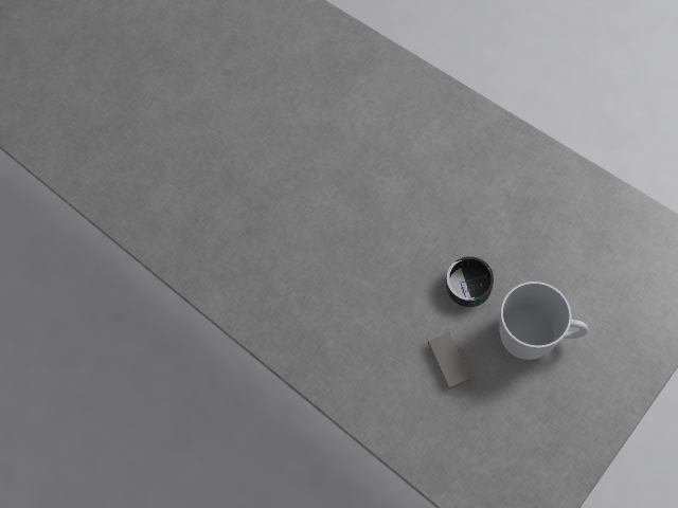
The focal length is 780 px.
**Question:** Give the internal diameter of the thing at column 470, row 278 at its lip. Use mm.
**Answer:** 59

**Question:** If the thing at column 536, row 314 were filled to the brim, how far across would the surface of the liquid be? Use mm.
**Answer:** 85

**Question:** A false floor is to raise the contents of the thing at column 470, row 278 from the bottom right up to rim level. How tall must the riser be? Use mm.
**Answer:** 30

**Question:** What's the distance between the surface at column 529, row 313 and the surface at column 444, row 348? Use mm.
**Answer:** 134

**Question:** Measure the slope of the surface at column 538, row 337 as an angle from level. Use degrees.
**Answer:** 0

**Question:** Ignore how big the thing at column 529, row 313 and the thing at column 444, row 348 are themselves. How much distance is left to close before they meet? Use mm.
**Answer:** 62

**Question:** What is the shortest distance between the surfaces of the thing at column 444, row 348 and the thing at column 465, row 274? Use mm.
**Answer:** 48

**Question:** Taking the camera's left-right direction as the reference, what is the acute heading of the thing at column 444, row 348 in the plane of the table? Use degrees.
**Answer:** 69

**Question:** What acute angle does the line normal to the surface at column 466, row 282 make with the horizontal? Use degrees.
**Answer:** 90

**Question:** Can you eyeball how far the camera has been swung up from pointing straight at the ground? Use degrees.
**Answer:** 22

